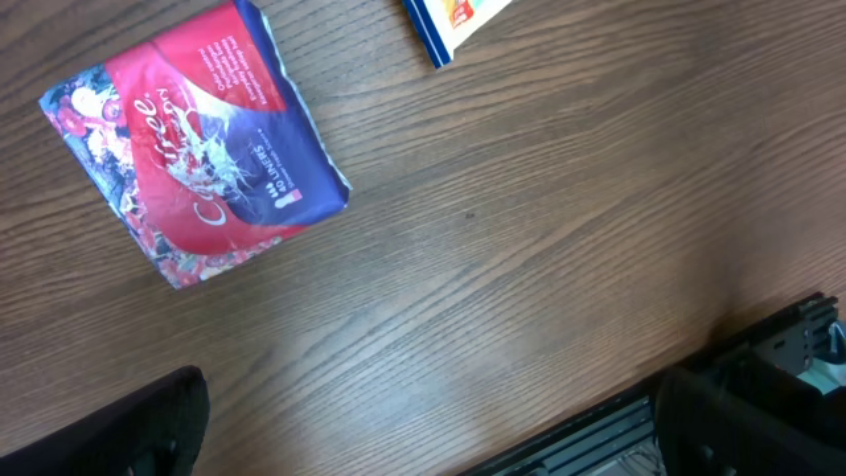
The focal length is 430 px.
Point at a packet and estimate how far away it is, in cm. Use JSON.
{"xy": [183, 123], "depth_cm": 23.0}
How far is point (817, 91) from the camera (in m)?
0.41
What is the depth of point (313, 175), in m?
0.26
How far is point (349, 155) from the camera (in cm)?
31.5
